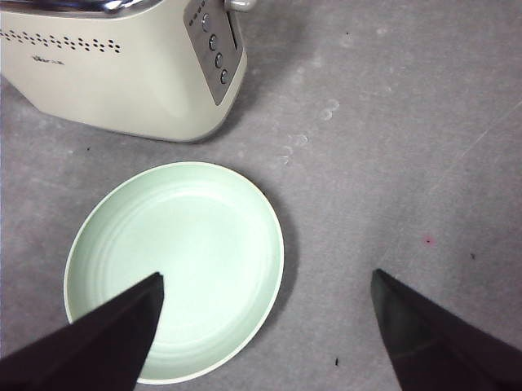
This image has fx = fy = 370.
wrist frame vert delta from the gripper axis to the toaster	up by 0.059 m
the toaster z distance from camera	0.301 m
the plate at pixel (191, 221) left/right from fingers	left by 0.076 m
forward gap from fingertips along the gripper's axis to the plate	0.228 m
the toaster left/right from fingers	left by 0.098 m
